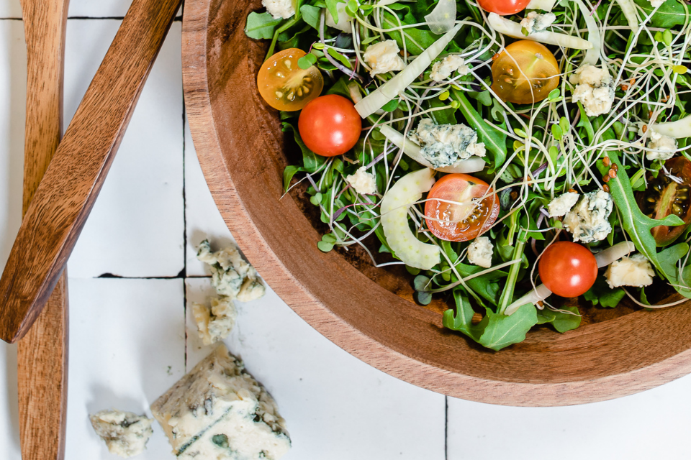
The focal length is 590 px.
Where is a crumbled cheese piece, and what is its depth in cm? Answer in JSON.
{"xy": [446, 142], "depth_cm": 21.3}
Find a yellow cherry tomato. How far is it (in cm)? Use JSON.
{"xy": [525, 72], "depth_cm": 21.2}
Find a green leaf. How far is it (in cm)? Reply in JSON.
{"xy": [634, 212], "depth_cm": 21.8}
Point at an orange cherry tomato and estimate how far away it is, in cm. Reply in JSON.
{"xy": [463, 209], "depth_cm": 22.1}
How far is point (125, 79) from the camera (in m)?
0.25
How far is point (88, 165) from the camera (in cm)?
25.1
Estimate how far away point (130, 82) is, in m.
0.25
